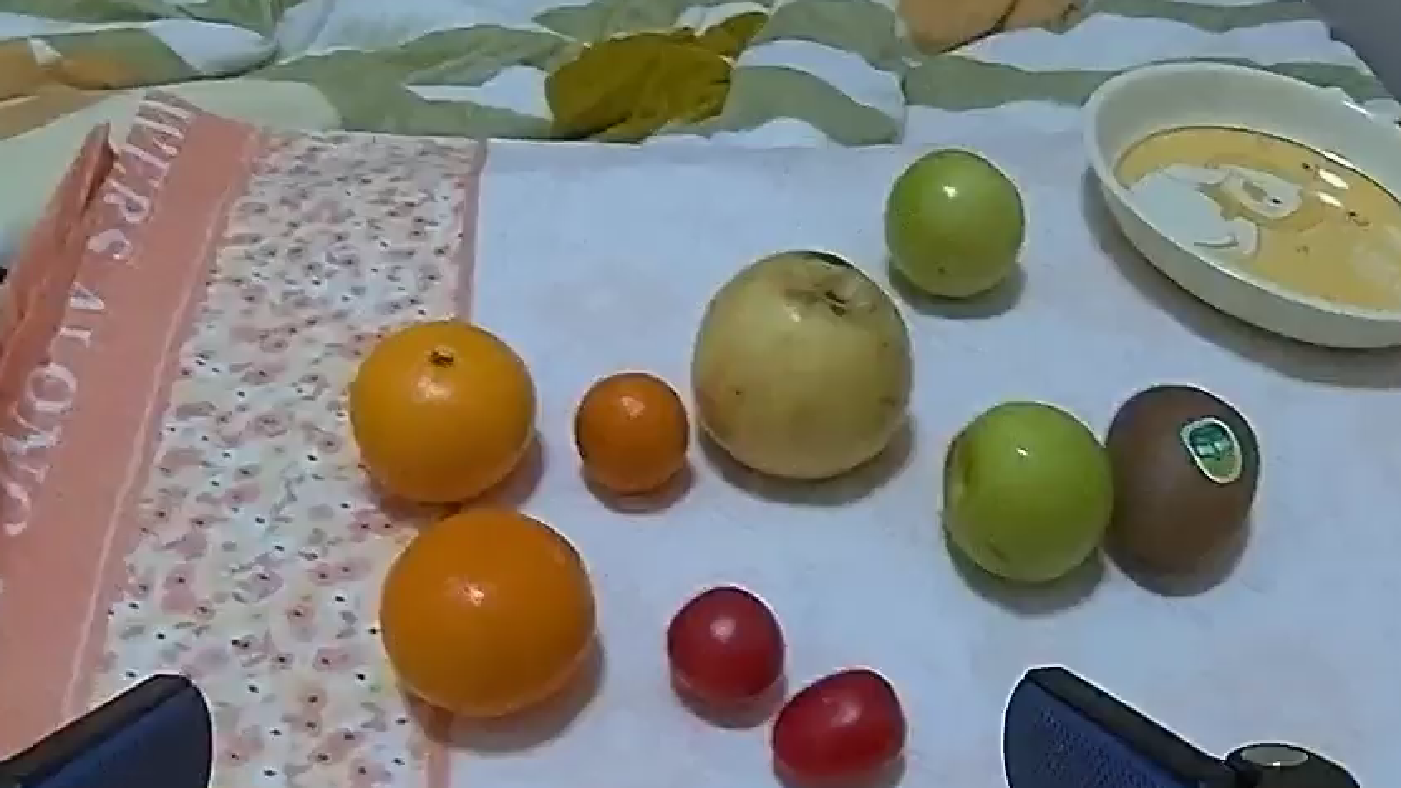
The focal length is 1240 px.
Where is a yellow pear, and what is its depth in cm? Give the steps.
Pixel: (801, 367)
Endpoints: (801, 249), (801, 483)
Apparent size = 483 - 249 = 234 px
Real size: about 7.3 cm
Distance from the camera = focal length * real size / apparent size = 1240 * 7.3 / 234 = 38.7 cm
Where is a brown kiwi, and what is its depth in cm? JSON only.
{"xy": [1181, 480], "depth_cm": 34.3}
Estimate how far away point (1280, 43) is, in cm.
98.8
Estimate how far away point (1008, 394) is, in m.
0.424
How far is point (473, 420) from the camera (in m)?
0.372
